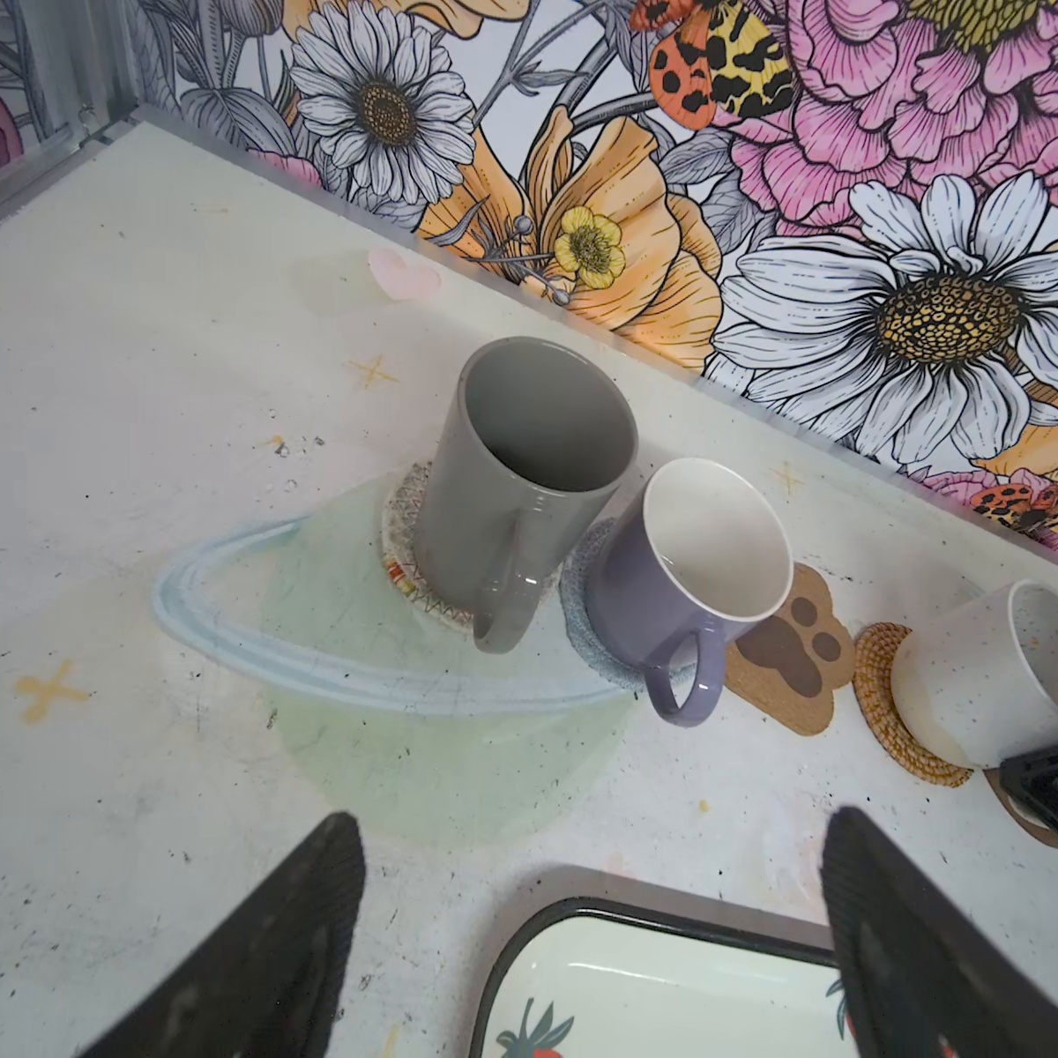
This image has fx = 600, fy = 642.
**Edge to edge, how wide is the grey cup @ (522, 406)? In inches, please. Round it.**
3 in

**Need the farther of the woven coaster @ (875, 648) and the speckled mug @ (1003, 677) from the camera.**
The woven coaster

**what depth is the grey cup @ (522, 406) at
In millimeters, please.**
289 mm

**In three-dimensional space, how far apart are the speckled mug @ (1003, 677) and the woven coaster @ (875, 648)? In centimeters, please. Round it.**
10 cm

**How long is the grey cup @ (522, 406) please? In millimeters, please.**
130 mm

